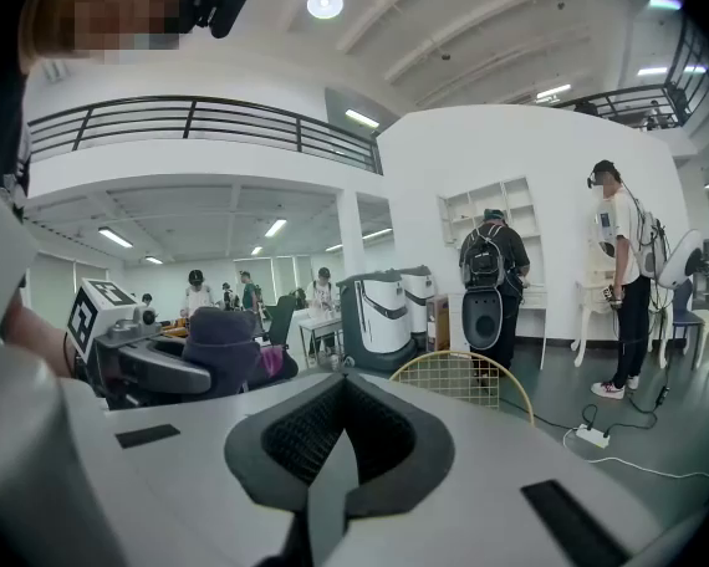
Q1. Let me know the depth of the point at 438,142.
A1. Roughly 227 centimeters

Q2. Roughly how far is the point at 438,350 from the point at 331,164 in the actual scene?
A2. Roughly 303 centimeters

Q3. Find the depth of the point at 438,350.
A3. Roughly 217 centimeters

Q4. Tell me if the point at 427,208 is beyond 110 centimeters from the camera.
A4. Yes

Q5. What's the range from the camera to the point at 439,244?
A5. Roughly 256 centimeters

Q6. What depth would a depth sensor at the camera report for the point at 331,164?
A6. Roughly 261 centimeters

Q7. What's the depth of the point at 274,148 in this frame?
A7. Roughly 206 centimeters

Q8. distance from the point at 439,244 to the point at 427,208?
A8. Roughly 60 centimeters

